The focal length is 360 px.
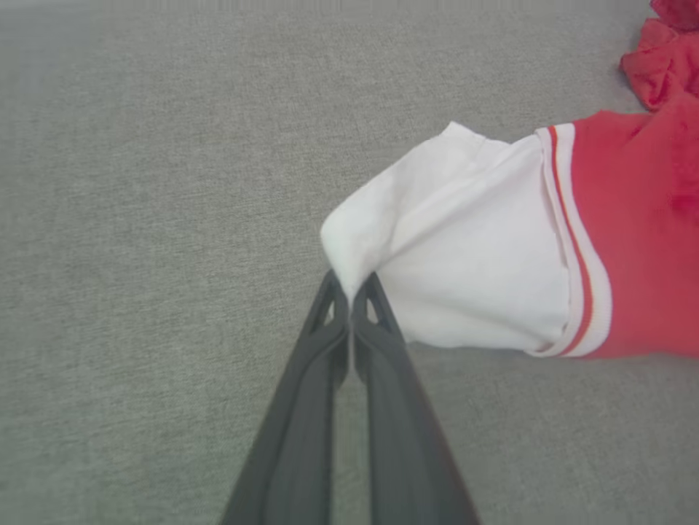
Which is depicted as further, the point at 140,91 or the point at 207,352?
the point at 140,91

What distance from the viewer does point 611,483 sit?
0.487 ft

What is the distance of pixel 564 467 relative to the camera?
14.9 centimetres

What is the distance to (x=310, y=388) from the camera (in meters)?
0.07

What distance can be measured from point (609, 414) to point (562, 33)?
0.27 meters

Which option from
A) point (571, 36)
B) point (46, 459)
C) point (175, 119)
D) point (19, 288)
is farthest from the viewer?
point (571, 36)

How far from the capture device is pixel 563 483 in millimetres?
148

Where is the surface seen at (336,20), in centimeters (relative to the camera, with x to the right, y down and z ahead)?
(-1.0, -17.7, 25.1)

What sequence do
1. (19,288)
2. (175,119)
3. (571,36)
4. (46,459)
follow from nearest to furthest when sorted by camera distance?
(46,459)
(19,288)
(175,119)
(571,36)

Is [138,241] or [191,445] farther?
[138,241]

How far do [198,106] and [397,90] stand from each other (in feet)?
0.40

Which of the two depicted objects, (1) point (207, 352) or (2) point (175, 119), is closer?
(1) point (207, 352)

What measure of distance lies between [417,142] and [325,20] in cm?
13.1

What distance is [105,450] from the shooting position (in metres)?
0.14

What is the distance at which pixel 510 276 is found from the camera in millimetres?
123

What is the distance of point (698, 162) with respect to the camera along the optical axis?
0.16 metres

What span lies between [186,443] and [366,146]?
6.52 inches

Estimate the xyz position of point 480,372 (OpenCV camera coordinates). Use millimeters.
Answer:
(59, 49, 158)

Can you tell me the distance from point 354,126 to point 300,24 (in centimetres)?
10.7

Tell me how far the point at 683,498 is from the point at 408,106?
0.24 m

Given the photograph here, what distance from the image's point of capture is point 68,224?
0.18m

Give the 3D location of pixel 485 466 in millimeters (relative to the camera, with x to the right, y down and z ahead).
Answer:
(57, 86, 148)

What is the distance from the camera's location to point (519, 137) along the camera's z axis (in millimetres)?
206
